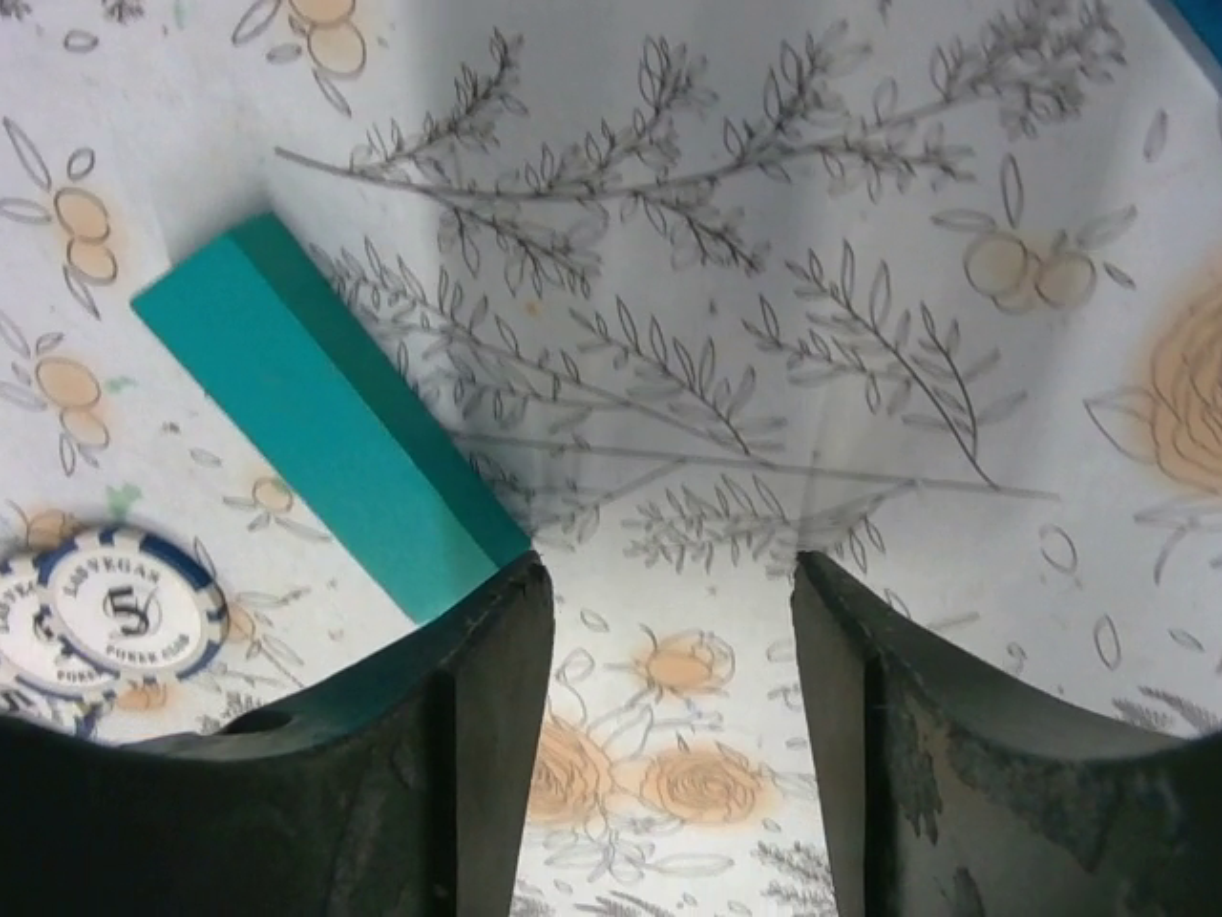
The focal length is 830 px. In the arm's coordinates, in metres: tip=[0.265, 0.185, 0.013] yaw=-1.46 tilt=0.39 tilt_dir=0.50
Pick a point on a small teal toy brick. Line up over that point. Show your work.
Small teal toy brick: at (249, 319)
Spot straight below the gripper: (679, 541)
Error right in the image: about -0.067 m
Error up in the image: about 0.046 m
Image right, in the arm's axes = (cos(yaw), sin(yaw)) = (cos(-1.46), sin(-1.46)) = (0.111, -0.994)
Image up, in the arm's axes = (-sin(yaw), cos(yaw)) = (0.994, 0.111)
Move = error right * image right + error up * image up = -0.067 * (0.111, -0.994) + 0.046 * (0.994, 0.111) = (0.038, 0.072) m
Goal = tip + move = (0.265, 0.185) + (0.038, 0.072) = (0.303, 0.257) m
Distance to move = sqrt(0.038^2 + 0.072^2) = 0.081 m
Lined up before the move (within 0.02 m)? 0.081 >= 0.02, so no
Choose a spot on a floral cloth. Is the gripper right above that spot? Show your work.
Floral cloth: at (856, 277)
Spot straight below the gripper: (679, 541)
Error right in the image: about 0.027 m
Error up in the image: about 0.052 m
Image right, in the arm's axes = (cos(yaw), sin(yaw)) = (cos(-1.46), sin(-1.46)) = (0.111, -0.994)
Image up, in the arm's axes = (-sin(yaw), cos(yaw)) = (0.994, 0.111)
Move = error right * image right + error up * image up = 0.027 * (0.111, -0.994) + 0.052 * (0.994, 0.111) = (0.055, -0.021) m
Goal = tip + move = (0.265, 0.185) + (0.055, -0.021) = (0.320, 0.164) m
Distance to move = sqrt(0.055^2 + (-0.021)^2) = 0.059 m
Lined up (within 0.02 m)? 0.059 >= 0.02, so no
